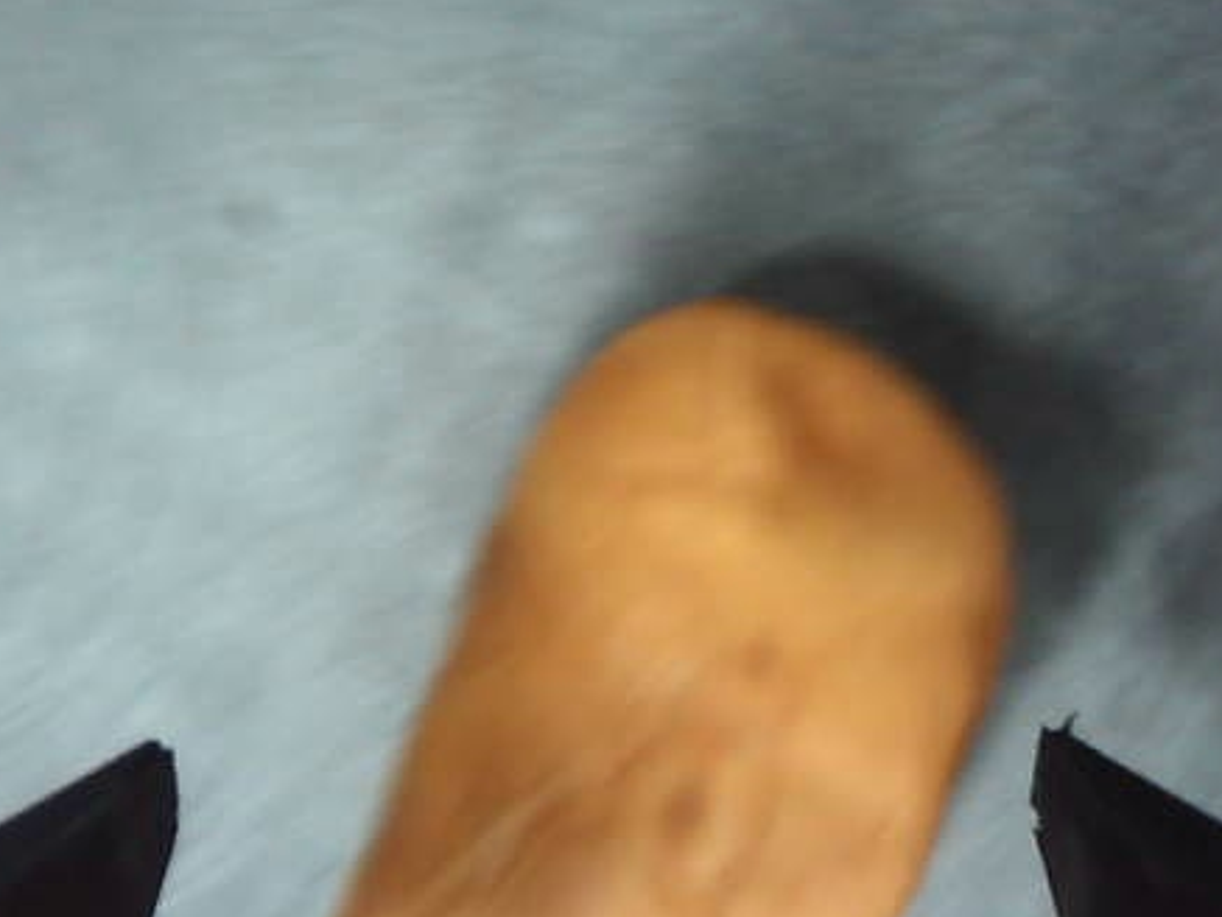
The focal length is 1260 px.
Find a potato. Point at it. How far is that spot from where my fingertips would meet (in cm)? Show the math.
Where the fingertips would meet: at (614, 779), depth ≈ 12.3 cm
Potato: at (703, 711), depth ≈ 10.8 cm
Forward = object depth − fingertip depth = 10.8 − 12.3 = -1.5 cm
Right of the fingertips ≈ 0.8 cm
Down from the fingertips ≈ -0.9 cm
Total distance = √(forward² + right² + down²) = √((-1.5)² + 0.8² + (-0.9)²) = 1.9 cm
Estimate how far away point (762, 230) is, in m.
0.146
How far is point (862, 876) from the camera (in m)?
0.109
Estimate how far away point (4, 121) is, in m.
0.168
